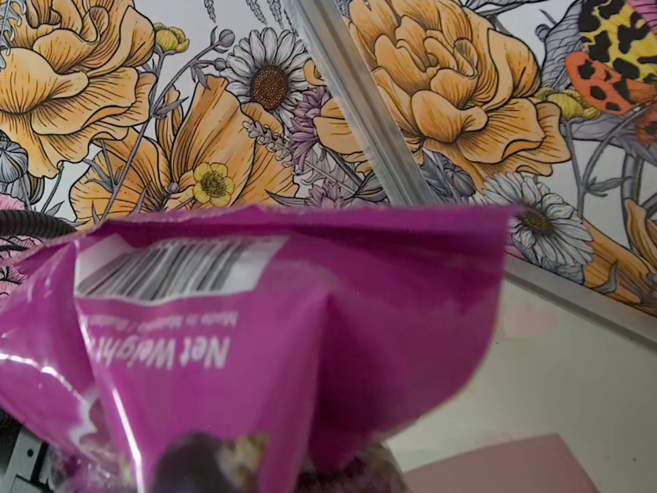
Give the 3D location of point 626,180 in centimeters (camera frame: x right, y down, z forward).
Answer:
(22.1, -5.1, 44.0)

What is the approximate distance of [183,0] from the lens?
1.713 ft

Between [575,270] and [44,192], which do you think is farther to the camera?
[575,270]

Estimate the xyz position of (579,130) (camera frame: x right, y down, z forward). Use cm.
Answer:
(19.1, -8.9, 44.0)

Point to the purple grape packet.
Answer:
[262, 357]

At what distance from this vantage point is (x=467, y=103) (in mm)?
520

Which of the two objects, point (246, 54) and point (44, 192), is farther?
point (246, 54)

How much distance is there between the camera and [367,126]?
676 millimetres

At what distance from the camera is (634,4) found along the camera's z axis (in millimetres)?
336

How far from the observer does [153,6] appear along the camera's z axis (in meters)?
0.51

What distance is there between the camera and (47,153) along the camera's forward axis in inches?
19.56

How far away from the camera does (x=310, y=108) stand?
2.109 feet

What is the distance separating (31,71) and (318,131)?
387 mm

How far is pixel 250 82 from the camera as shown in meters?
0.59

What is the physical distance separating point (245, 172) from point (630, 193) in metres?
0.39

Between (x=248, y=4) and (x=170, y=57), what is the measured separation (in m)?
0.12

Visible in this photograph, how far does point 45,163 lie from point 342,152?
0.41 m

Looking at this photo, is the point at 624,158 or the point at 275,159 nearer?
the point at 624,158
